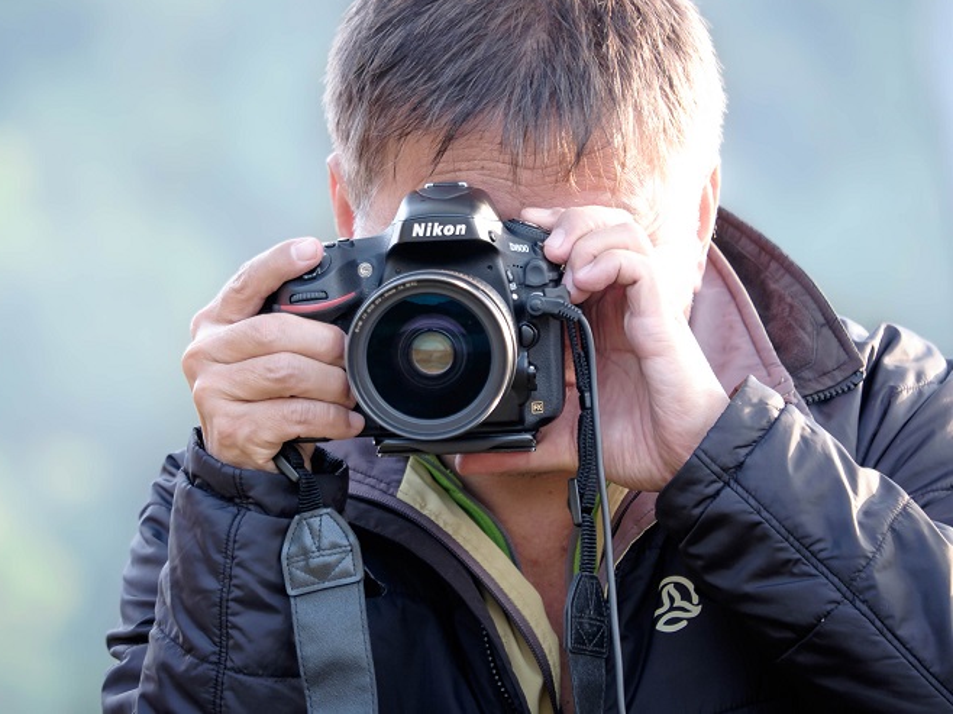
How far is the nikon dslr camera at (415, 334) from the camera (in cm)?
307.8
